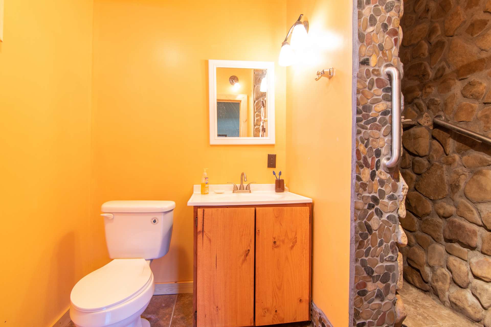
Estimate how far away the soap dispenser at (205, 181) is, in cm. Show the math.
Edges: (204, 168), (204, 194)
Physical size ≈ 21.0 cm
Size in the image = 194 - 168 = 26 px
Focal length ≈ 200 px
Depth = focal length * physical size / size in the image = 200 * 21.0 / 26 = 161.5 cm
